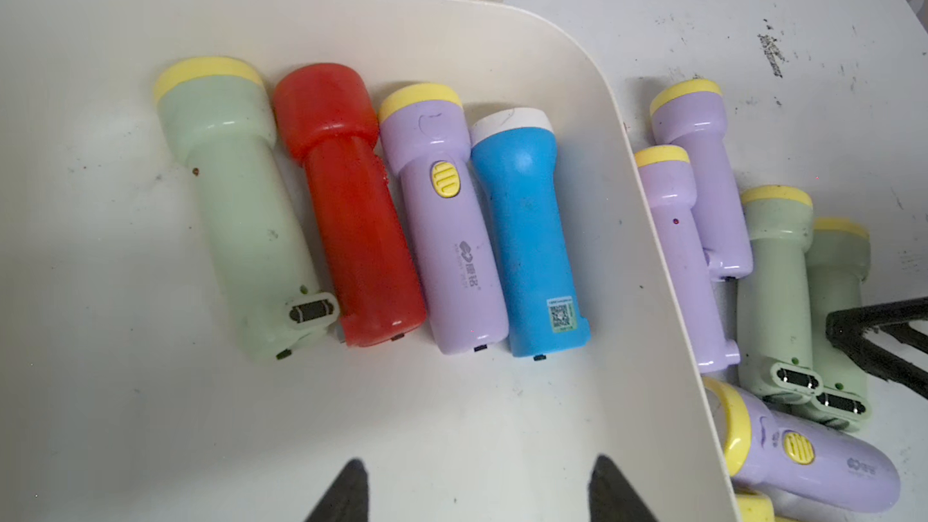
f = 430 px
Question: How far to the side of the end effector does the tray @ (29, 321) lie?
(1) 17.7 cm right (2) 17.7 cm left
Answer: 2

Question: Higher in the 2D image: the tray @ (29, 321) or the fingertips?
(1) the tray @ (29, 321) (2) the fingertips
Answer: 1

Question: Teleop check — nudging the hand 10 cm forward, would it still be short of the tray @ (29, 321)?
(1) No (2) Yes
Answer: 1

